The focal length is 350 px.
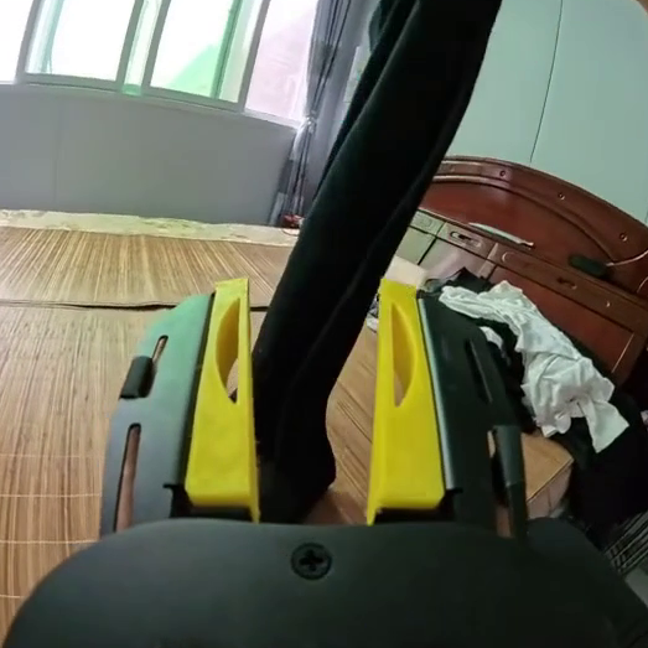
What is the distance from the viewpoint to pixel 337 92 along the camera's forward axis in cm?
345.5

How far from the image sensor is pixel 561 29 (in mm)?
1460

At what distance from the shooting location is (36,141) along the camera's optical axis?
217.2 centimetres

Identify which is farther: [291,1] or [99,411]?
[291,1]

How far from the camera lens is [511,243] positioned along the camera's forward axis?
1.76 meters

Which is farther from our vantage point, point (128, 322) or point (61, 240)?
point (61, 240)

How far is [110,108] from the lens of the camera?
7.920 ft

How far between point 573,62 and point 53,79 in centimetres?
411.0

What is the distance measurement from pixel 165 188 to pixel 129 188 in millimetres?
363

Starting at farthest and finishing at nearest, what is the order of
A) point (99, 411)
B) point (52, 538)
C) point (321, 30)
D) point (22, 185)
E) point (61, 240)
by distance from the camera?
point (321, 30)
point (22, 185)
point (61, 240)
point (99, 411)
point (52, 538)

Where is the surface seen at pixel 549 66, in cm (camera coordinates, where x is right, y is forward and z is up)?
(154.7, 163.4, 167.6)

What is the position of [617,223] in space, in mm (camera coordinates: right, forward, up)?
(1500, 1350, 464)

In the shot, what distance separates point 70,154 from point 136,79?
94.9 cm

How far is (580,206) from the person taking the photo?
1516 millimetres

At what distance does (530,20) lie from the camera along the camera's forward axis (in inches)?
63.66

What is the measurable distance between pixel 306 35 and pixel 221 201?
2.14 m

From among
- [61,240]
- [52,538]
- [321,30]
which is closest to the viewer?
[52,538]

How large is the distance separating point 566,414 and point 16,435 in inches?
56.32

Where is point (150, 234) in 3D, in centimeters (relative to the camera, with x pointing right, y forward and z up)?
(-97.8, 177.1, 48.6)

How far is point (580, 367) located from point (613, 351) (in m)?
0.47

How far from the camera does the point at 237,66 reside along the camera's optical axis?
2.90 meters

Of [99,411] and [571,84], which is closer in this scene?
[99,411]

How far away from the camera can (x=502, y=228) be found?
6.336 feet
